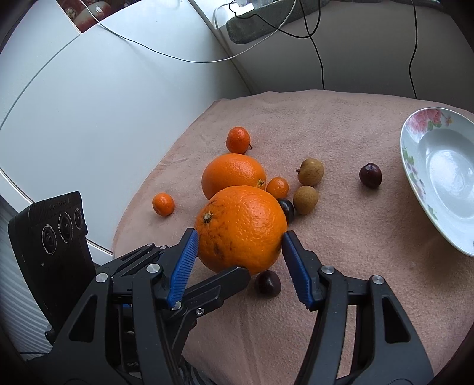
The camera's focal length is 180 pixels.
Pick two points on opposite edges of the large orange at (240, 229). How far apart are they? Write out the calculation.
Actual size ≈ 6.3 cm
Opposite edges: (194, 226), (284, 233)
Apparent size = √((284 - 194)² + (233 - 226)²) = 90 px
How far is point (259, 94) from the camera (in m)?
0.369
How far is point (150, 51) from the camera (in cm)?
29.9
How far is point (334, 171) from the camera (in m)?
0.181
